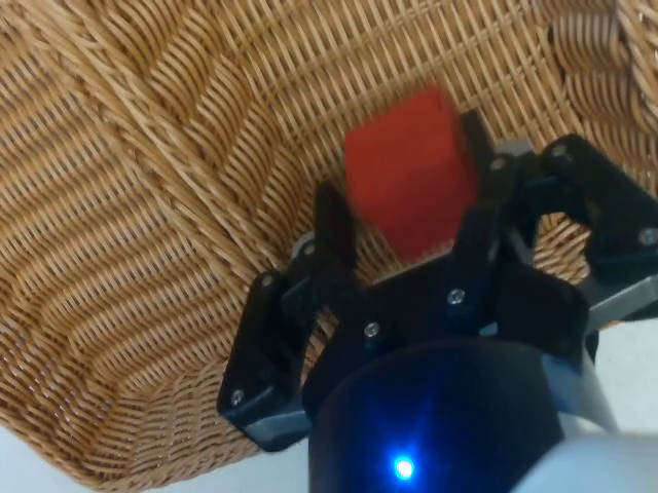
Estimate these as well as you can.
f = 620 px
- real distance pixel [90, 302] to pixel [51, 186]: 8 cm
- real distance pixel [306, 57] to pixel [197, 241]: 10 cm
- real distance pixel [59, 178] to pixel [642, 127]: 28 cm
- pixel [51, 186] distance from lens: 34 cm
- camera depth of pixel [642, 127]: 26 cm
